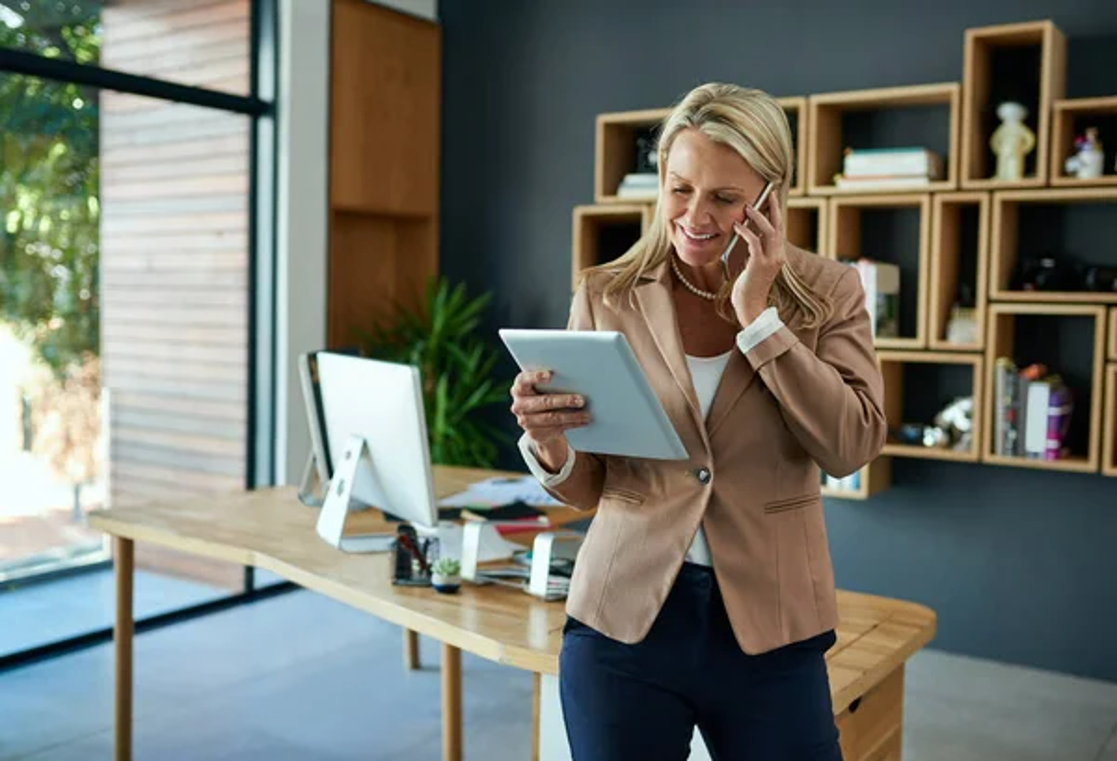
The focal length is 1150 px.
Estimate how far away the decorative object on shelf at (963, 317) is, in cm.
396.7
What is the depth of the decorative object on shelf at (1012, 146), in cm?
382.8
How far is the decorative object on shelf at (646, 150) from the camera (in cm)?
472.9
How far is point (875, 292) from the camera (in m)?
4.078
